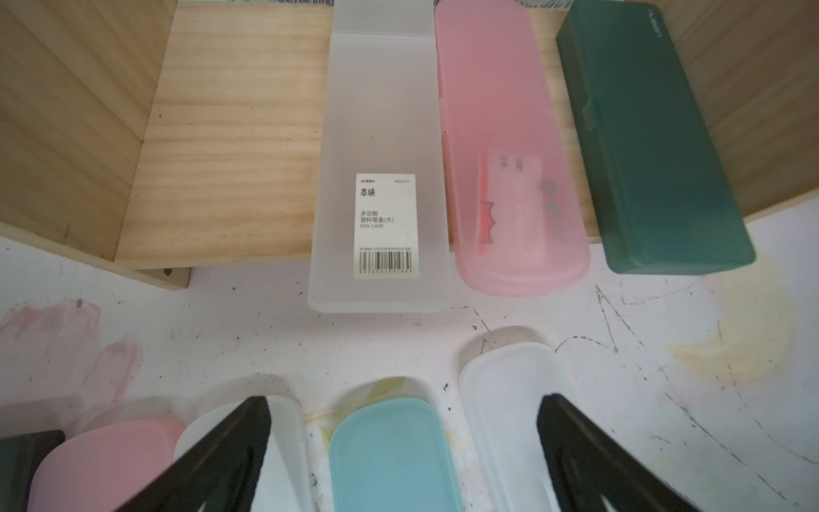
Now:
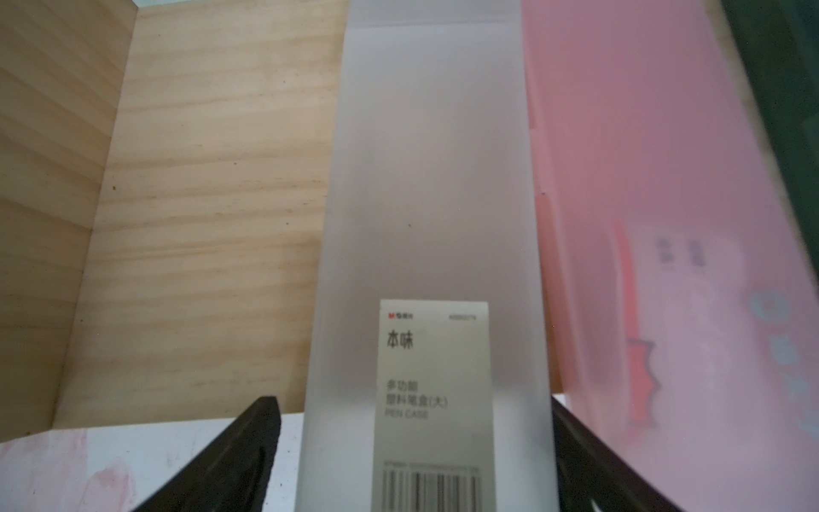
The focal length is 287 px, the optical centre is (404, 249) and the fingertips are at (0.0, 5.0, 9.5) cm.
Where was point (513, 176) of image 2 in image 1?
[428, 118]
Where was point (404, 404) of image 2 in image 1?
[370, 222]
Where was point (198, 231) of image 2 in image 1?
[223, 147]
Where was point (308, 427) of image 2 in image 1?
[315, 235]
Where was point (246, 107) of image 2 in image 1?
[260, 74]
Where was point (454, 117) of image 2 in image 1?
[398, 86]
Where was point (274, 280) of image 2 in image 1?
[277, 178]
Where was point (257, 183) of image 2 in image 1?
[267, 120]
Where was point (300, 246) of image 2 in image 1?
[296, 159]
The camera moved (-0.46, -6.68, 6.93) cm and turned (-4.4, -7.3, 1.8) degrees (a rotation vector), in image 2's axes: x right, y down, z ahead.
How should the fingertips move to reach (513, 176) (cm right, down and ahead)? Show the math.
Match in image 1: (428, 118)
Lens distortion: small, but non-square pixels can throw off triangulation
Estimated depth ≈ 9.8 cm
Right of the camera ≈ 3.7 cm
Down from the camera ≈ -2.3 cm
Offset = (right, down, depth) − fingertips = (3.7, -2.3, 9.8) − (0.0, 5.0, 9.5) = (3.7, -7.3, 0.3) cm
Between the fingers? no
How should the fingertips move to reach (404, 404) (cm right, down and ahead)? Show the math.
Match in image 1: (370, 222)
Lens distortion: small
Corrected for the turn = (370, 222) rotated by (4.4, 7.3, -1.8) degrees = (405, 200)
Parallax in y = 200 − 404 = -204 px
Pixels from centre = 200 − 249 = -49 px
Depth = (focal length × move down − pixels from centre × move ahead) ÷ parallax = (287 × (-6.68) − (-49) × 6.93) ÷ (-204) = (-1917.16 − (-339.57)) ÷ (-204) = -1577.59 ÷ (-204) = 7.7 cm
Right of the camera ≈ 0.0 cm
Down from the camera ≈ 3.9 cm
Offset = (right, down, depth) − fingertips = (0.0, 3.9, 7.7) − (0.0, 5.0, 9.5) = (0.0, -1.1, -1.8) cm
Between the fingers? maybe
